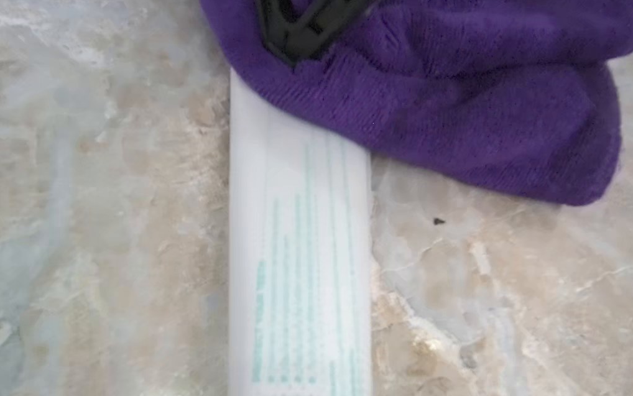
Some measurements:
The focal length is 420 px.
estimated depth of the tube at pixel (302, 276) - 9.8cm.
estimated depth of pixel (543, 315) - 12.8cm.
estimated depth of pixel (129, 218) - 11.6cm.
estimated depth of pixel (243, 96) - 12.9cm.
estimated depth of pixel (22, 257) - 10.6cm.
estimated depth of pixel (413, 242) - 13.0cm.
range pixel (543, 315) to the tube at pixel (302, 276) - 8.1cm.
